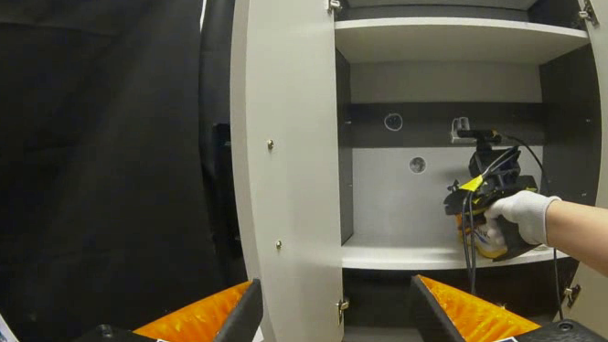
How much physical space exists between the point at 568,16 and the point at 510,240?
0.493 metres

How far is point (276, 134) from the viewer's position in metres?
0.245

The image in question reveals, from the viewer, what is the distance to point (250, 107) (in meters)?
0.203

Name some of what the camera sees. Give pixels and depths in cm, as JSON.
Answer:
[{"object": "grey two-door shoe cabinet", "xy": [285, 125], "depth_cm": 26.2}]

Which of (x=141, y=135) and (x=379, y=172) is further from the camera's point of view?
(x=141, y=135)

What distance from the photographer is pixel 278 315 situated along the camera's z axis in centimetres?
24.3

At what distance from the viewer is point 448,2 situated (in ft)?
1.666

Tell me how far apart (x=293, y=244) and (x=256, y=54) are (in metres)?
0.201

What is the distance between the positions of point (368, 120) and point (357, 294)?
46.3 centimetres

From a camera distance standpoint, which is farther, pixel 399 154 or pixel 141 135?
pixel 141 135

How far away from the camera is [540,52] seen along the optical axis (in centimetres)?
40.2

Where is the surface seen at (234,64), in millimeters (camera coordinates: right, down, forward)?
(-53, -87, 196)

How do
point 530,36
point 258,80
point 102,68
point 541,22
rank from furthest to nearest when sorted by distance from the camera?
point 102,68
point 541,22
point 530,36
point 258,80

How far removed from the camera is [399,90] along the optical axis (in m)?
0.624

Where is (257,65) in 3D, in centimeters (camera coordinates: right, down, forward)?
(-3.7, -9.0, 20.7)

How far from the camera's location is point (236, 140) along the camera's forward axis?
205mm

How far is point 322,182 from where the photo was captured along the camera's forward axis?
0.364 metres

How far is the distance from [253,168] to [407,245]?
447 mm
